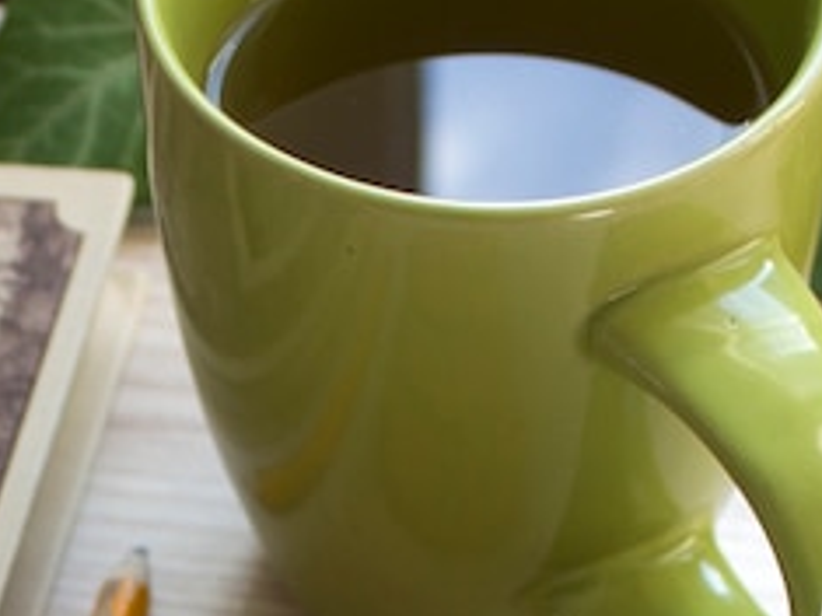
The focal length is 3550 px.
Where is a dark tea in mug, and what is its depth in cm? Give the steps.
Pixel: (494, 64)
Edges: (215, 64), (767, 78)
Apparent size = sqrt((767 - 215)^2 + (78 - 64)^2) = 552 px
Actual size ≈ 6.8 cm
Depth = focal length * actual size / apparent size = 3550 * 6.8 / 552 = 43.7 cm
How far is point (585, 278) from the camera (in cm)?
38.9
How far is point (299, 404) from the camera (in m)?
0.418
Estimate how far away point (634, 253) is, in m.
0.387
